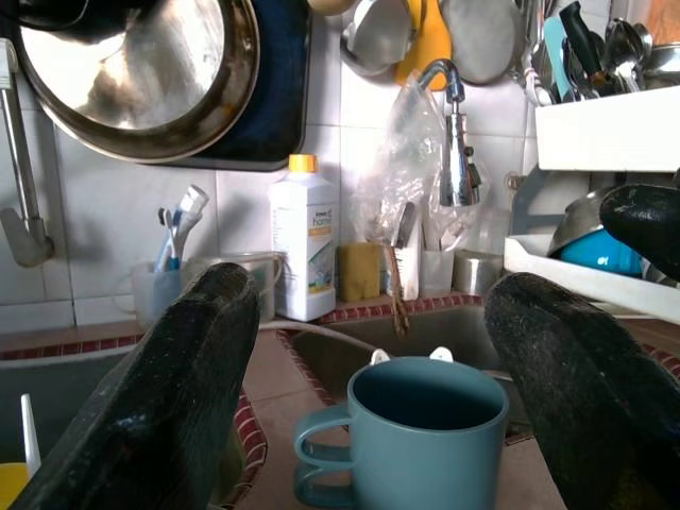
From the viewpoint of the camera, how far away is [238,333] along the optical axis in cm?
8.6

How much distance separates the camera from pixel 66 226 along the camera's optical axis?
1.765 feet

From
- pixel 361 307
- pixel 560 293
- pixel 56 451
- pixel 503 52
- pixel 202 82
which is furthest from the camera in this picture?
pixel 503 52

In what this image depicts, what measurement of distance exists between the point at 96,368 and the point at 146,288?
10.6 centimetres

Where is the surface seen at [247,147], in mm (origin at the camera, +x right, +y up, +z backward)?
(-130, 139, -572)

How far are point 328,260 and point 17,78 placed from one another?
16.64 inches

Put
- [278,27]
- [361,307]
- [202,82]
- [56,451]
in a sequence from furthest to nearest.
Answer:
[361,307], [278,27], [202,82], [56,451]

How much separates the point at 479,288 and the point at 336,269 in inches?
9.89

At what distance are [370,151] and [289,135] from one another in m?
0.154

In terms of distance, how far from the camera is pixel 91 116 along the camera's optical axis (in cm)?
47.6

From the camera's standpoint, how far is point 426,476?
195 millimetres

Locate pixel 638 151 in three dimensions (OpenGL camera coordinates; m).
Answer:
(0.376, 0.128, -0.547)

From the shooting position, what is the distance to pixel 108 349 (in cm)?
50.3

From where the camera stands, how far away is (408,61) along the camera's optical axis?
65.8 centimetres

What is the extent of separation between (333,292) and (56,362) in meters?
0.347

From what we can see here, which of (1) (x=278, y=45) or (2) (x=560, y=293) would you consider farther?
(1) (x=278, y=45)

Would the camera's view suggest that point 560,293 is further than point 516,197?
No

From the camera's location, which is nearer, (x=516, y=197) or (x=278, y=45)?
(x=278, y=45)

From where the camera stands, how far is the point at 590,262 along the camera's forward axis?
2.331 feet

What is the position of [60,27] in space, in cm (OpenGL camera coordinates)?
(-27.8, 21.9, -41.7)

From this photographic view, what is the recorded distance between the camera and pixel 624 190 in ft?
0.399

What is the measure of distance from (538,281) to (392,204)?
0.559m

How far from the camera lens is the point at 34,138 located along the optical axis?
1.669 feet
